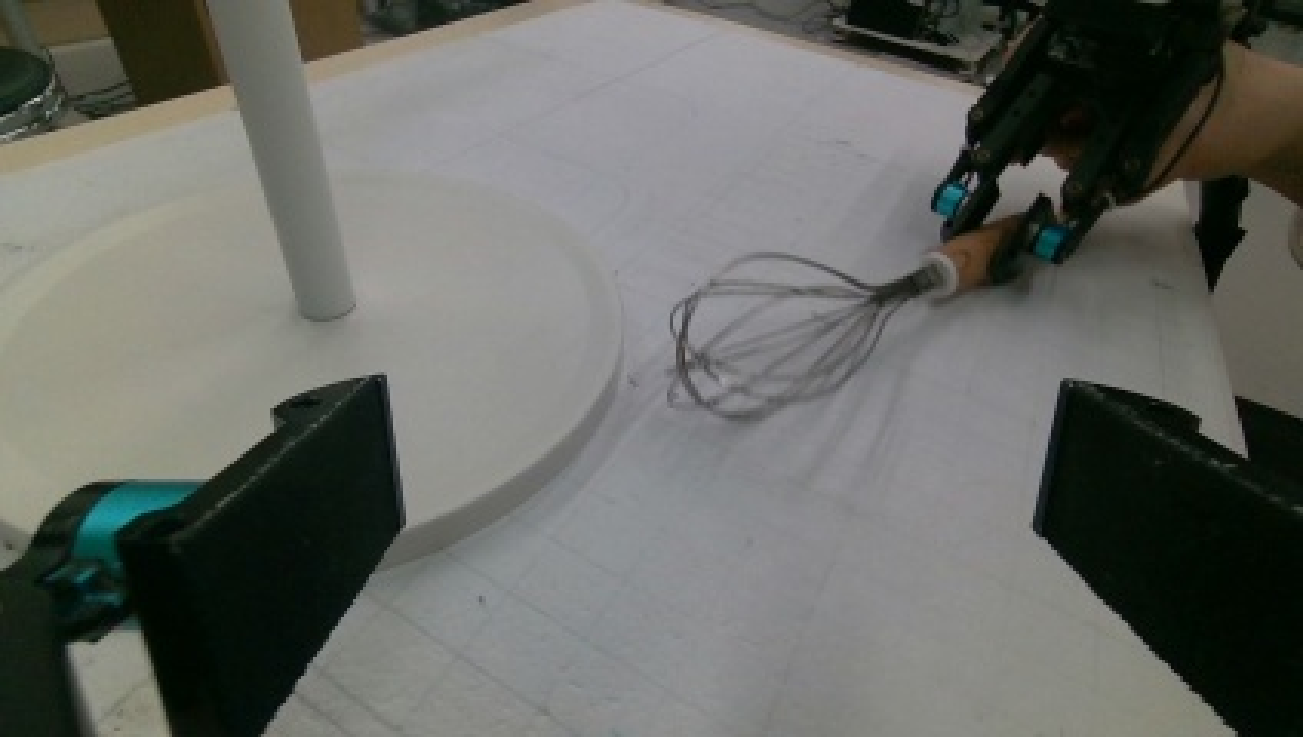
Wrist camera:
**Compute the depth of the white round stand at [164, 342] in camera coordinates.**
20.8 centimetres

